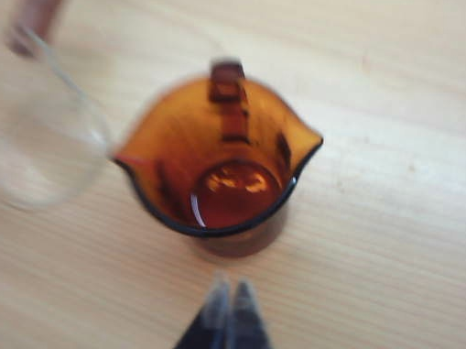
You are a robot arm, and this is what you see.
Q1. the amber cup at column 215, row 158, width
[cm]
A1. My estimate is 5.8 centimeters.

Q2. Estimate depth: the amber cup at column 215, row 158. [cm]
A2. 19.9 centimeters or so.

